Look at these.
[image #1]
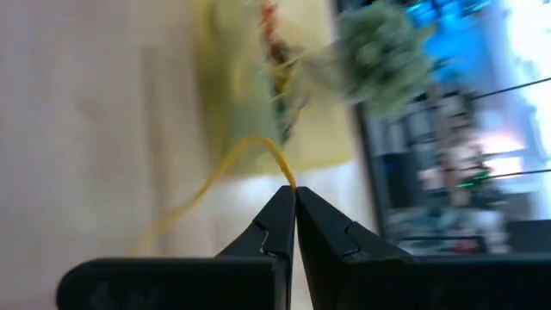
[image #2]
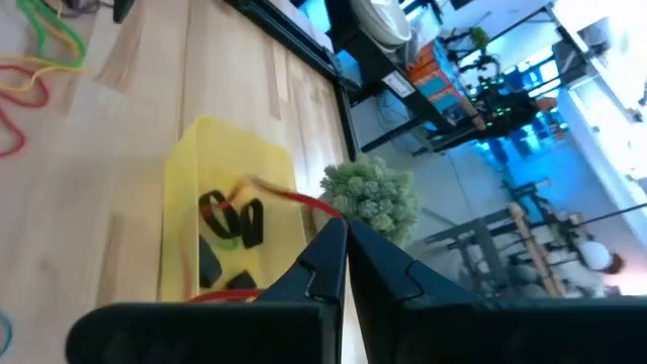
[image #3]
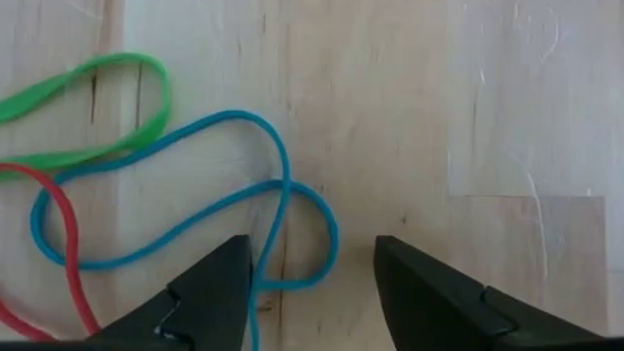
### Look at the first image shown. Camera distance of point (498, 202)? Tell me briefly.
Close to 282.1 centimetres.

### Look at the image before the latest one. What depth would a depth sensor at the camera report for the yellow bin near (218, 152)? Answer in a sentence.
I'd say 35.6 centimetres.

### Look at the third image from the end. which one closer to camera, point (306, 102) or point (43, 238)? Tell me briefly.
Going with point (43, 238).

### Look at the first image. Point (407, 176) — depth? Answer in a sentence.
It's about 250.6 centimetres away.

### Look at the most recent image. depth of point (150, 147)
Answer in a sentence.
The depth is 10.7 centimetres.

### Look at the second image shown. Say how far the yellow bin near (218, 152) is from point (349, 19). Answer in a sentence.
It comes to 100.6 centimetres.

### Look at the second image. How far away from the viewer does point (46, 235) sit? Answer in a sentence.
It's about 23.1 centimetres away.

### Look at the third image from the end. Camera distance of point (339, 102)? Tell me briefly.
Roughly 27.3 centimetres.

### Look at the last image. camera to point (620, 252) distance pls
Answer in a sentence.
Its depth is about 11.6 centimetres.

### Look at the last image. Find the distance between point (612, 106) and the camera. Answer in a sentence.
It's roughly 11.9 centimetres from the lens.

